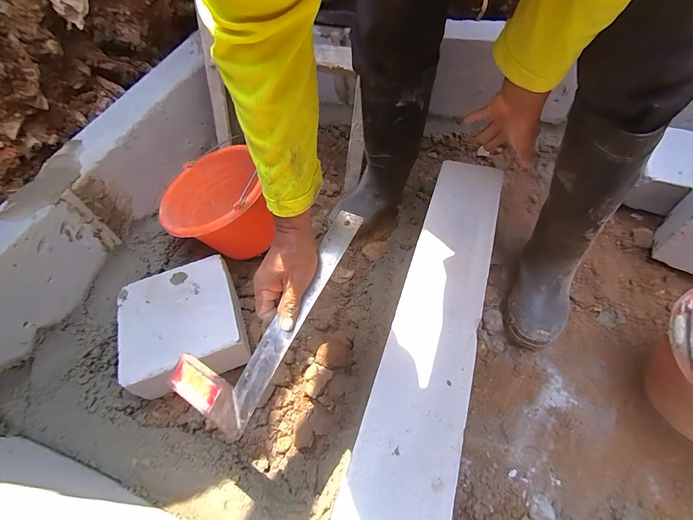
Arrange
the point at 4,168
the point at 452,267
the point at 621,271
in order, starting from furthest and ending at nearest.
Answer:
1. the point at 621,271
2. the point at 4,168
3. the point at 452,267

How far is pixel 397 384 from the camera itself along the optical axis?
0.357 meters

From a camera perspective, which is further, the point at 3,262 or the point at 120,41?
the point at 120,41

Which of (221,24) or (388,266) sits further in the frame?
(388,266)

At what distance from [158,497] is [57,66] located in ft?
2.673

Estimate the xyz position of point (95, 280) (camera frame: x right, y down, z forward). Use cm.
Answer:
(-50.8, 4.2, 65.5)

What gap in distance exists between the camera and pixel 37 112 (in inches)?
25.05

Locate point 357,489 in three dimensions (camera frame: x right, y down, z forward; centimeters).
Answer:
(1.1, 21.5, 30.4)

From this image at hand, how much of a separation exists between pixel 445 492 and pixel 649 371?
49.0 cm

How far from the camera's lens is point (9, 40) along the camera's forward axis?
0.567 meters

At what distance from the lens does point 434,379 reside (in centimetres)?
35.7

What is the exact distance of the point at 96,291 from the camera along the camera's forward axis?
65.2cm

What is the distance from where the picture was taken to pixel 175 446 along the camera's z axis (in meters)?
0.517

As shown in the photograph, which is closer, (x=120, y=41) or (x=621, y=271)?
(x=621, y=271)

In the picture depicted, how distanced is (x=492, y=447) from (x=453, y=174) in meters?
0.445

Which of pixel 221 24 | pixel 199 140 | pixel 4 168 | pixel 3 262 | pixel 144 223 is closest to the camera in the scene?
pixel 221 24

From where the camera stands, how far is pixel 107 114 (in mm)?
700

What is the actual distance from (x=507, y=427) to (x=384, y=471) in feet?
1.025

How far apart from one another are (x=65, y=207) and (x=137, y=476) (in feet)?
1.538

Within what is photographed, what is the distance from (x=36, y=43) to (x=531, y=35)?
823 mm

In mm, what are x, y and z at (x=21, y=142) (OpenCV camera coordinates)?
(-612, -223, 612)

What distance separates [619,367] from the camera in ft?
1.839

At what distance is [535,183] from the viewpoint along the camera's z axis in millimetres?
790
